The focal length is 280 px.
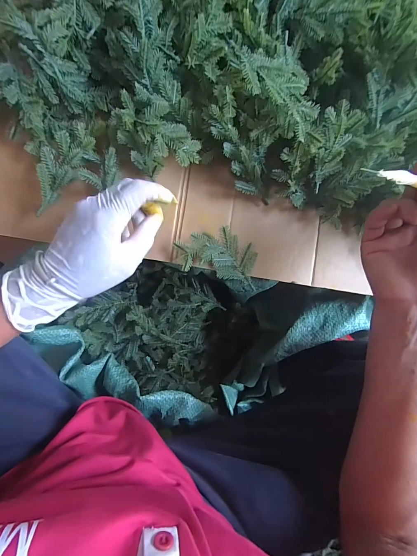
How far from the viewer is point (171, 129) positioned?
28.7 centimetres

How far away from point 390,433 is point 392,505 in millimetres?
63

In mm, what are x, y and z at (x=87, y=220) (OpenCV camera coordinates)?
(-101, -48, 230)

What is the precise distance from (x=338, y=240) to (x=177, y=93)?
0.877 feet

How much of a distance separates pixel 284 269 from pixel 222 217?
10.7 cm

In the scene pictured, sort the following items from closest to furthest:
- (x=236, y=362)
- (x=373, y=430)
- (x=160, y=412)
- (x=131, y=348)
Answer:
(x=373, y=430)
(x=160, y=412)
(x=131, y=348)
(x=236, y=362)

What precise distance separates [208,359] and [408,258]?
0.397 m

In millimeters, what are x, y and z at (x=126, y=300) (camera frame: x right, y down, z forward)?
(-141, 38, 477)

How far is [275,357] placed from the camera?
1.438 feet

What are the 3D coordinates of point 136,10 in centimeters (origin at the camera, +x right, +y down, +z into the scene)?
(-6.8, -25.1, 25.9)

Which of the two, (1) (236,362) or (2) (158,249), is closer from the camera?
(2) (158,249)

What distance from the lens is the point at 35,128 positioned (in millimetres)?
294

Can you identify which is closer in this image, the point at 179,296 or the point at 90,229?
the point at 90,229

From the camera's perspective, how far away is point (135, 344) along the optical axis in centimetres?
49.1

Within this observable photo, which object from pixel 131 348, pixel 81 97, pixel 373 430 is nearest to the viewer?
pixel 373 430

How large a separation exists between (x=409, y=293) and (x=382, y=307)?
2.6 cm

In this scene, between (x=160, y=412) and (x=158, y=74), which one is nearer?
(x=158, y=74)

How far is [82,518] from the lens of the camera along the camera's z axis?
0.176 m

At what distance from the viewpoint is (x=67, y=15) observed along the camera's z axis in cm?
26.7

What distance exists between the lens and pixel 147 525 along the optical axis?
7.41 inches

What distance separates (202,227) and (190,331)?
0.813ft

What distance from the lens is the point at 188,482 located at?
0.964 feet

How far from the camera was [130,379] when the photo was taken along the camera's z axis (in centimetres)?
40.9
